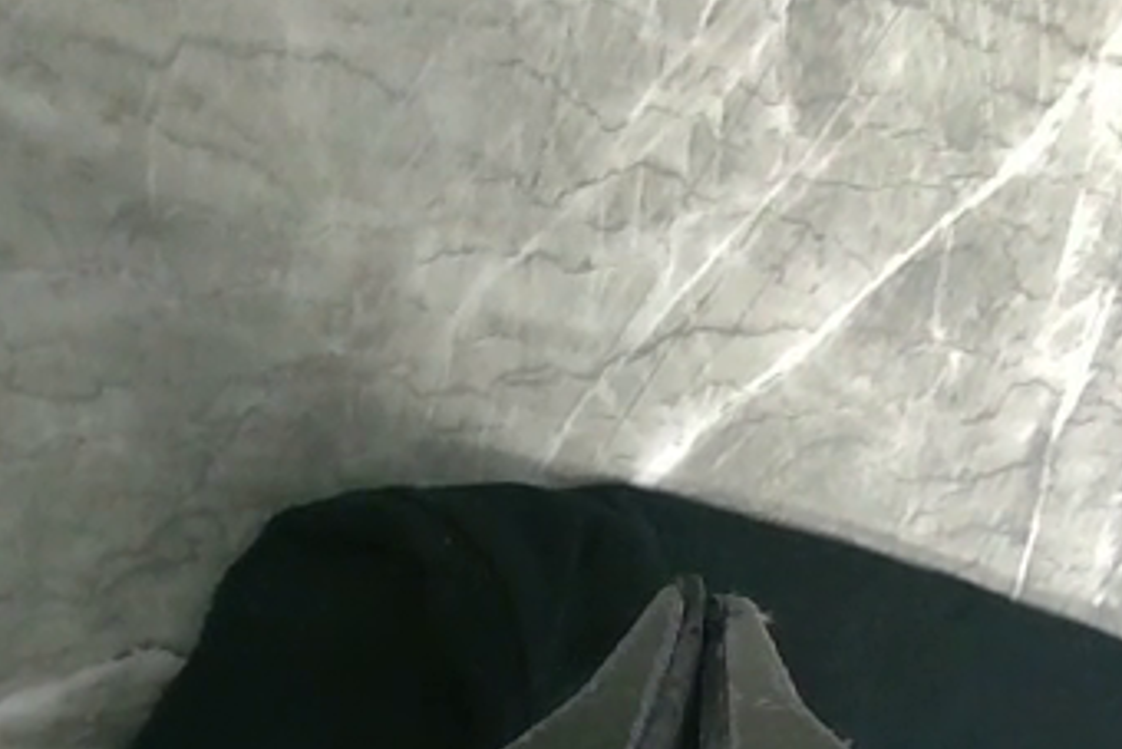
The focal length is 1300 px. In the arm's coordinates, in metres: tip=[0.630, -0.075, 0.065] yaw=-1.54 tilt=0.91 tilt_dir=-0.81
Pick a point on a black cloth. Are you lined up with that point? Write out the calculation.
Black cloth: pixel (400, 625)
Where the gripper would land, going straight down: (538, 537)
Error right in the picture ~ -0.020 m
Error up in the picture ~ -0.006 m
Picture right, in the arm's axes = (cos(yaw), sin(yaw)) = (cos(-1.54), sin(-1.54)) = (0.031, -1.000)
Picture up, in the arm's axes = (-sin(yaw), cos(yaw)) = (1.000, 0.031)
Move = error right * picture right + error up * picture up = -0.020 * (0.031, -1.000) + (-0.006) * (1.000, 0.031) = (-0.007, 0.020) m
New position = tip + move = (0.630, -0.075) + (-0.007, 0.020) = (0.623, -0.055) m
Length of the move = sqrt((-0.007)**2 + 0.020**2) = 0.021 m
Lined up (within 0.02 m)? 0.021 >= 0.02, so no
